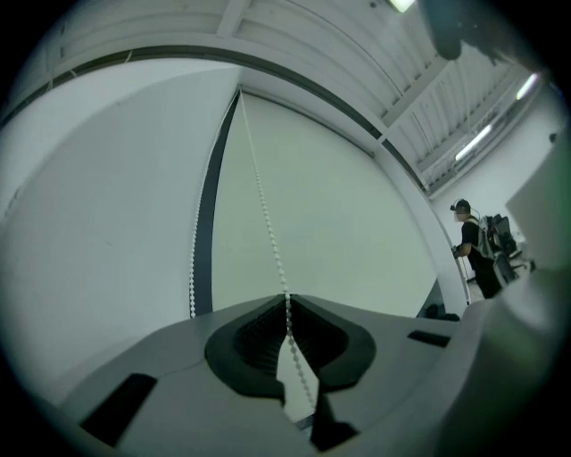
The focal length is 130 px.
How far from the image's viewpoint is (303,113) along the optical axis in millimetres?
786

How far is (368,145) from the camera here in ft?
3.636

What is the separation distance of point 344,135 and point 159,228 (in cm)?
135.7

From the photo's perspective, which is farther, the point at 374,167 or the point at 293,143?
the point at 374,167

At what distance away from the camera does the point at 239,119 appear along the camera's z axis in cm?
48.0

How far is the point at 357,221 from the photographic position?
0.464 m

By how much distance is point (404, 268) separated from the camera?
1.559 ft

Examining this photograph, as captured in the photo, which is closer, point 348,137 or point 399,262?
point 399,262

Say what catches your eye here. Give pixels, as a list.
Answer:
- bead chain (268, 222)
- person (478, 253)

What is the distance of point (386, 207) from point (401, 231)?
167 mm

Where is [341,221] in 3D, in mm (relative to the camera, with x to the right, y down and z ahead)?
(188, -24, 427)

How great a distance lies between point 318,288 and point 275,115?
34.27 inches

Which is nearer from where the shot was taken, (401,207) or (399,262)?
(399,262)

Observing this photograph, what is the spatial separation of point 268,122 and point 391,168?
4.026 ft

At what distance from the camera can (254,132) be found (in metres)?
0.466

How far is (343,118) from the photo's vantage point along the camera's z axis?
2.873 feet

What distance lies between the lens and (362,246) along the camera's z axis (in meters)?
0.412

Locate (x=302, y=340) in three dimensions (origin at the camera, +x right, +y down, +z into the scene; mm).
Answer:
(13, 85, 84)
